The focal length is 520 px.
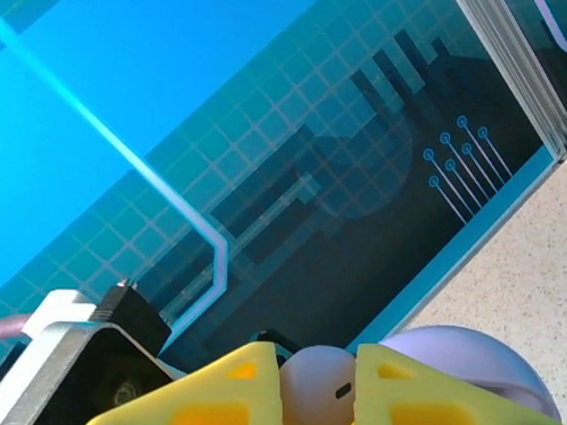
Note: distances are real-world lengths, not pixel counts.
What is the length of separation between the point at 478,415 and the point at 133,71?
24.23 inches

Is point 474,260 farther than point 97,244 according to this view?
Yes

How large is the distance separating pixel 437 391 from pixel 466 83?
2.467 feet

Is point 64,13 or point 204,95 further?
point 204,95

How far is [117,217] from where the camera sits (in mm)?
651

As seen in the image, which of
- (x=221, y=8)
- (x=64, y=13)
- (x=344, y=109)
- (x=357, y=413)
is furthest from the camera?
(x=344, y=109)

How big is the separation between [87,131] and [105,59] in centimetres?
8.8

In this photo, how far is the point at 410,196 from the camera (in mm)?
765

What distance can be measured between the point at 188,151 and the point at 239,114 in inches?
3.17

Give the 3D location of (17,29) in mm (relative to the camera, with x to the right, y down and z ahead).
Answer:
(-293, -202, 567)

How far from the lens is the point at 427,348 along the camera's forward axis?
0.107 metres

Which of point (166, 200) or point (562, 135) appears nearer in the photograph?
point (166, 200)

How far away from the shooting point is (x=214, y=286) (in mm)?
711

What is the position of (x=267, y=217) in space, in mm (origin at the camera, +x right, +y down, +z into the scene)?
(-22, 6, 708)

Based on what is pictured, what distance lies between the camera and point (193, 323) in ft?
2.343

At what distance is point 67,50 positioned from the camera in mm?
587

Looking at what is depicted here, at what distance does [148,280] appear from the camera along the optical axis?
0.682m

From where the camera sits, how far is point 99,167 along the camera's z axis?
2.064ft

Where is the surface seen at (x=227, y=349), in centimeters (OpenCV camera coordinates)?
(-7.7, 19.2, 73.8)

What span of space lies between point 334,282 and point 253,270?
12.4cm

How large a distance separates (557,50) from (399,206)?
0.311 meters

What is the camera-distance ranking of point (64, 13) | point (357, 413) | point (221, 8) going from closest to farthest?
point (357, 413) < point (64, 13) < point (221, 8)

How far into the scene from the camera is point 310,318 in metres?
0.765
